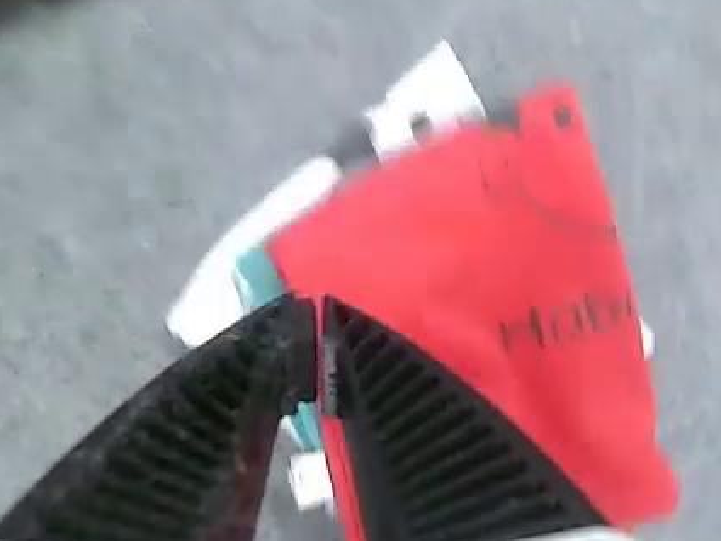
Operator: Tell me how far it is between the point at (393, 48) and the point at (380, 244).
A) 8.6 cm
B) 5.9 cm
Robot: A
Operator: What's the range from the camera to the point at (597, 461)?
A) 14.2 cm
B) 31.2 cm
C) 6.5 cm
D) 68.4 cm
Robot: B
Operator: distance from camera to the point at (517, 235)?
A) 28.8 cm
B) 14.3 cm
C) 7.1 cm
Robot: A
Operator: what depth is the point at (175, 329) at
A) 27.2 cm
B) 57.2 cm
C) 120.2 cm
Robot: A
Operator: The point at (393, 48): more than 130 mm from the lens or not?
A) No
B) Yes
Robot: B
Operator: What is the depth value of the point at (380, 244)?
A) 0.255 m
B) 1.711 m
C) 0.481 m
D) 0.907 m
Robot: A
